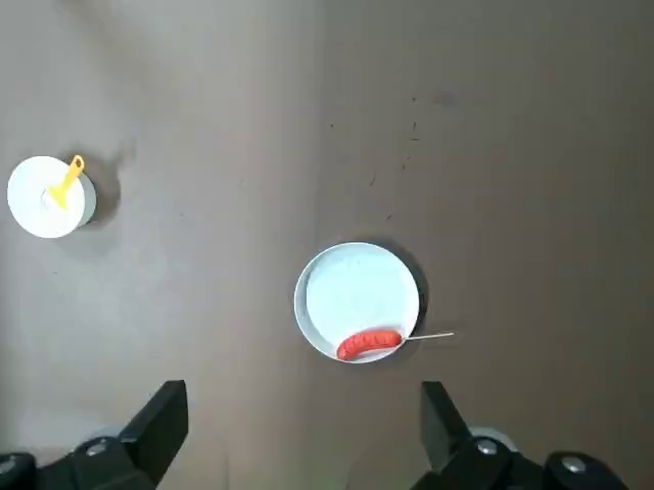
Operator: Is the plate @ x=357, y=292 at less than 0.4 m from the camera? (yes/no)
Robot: no
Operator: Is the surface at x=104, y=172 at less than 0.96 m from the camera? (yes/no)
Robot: yes
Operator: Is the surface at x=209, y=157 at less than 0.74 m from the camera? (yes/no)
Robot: yes
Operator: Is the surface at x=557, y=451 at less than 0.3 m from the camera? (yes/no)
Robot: no
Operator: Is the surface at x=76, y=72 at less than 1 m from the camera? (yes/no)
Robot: yes
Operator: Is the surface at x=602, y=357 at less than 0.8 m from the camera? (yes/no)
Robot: yes
